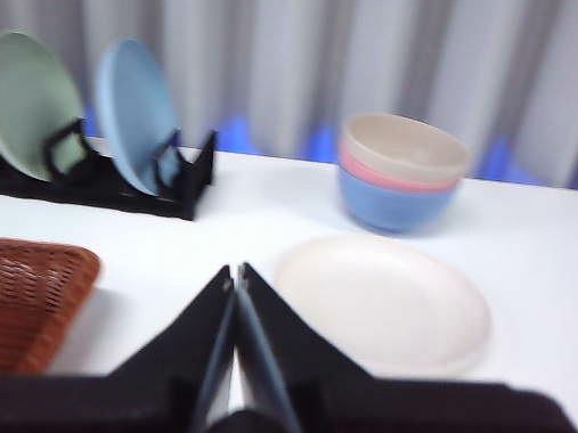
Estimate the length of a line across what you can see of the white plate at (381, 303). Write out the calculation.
Real size ≈ 19.8 cm
Edge pixels: (282, 255), (482, 355)
Size in the image = √((482 − 282)² + (355 − 255)²) = 224 px
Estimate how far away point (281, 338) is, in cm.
9.2
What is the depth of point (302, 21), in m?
0.723
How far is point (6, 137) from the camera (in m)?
0.623
